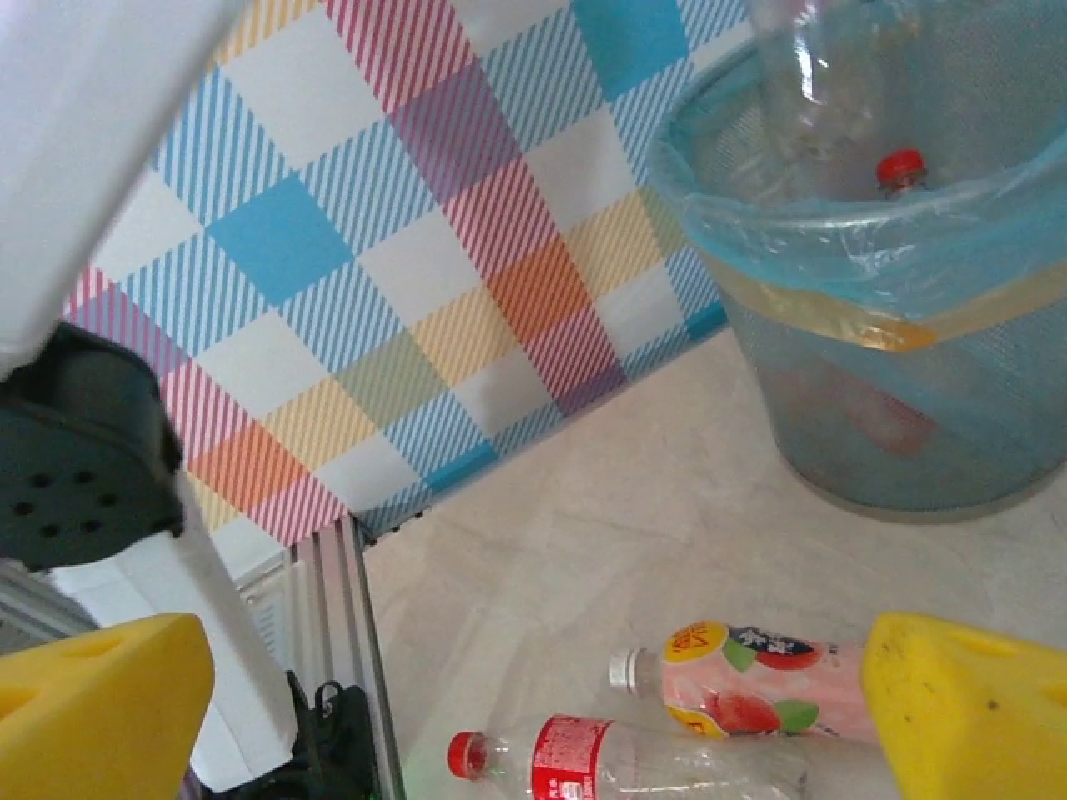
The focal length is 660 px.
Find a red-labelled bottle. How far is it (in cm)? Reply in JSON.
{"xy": [584, 769], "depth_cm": 39.1}
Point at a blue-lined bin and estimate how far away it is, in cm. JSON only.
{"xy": [884, 300], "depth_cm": 29.8}
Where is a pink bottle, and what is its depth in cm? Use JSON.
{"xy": [767, 680], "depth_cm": 38.0}
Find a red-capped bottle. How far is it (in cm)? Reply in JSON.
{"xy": [901, 167], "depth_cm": 47.5}
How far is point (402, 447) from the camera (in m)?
0.716
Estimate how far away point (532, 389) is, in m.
0.729
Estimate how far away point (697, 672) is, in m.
0.397
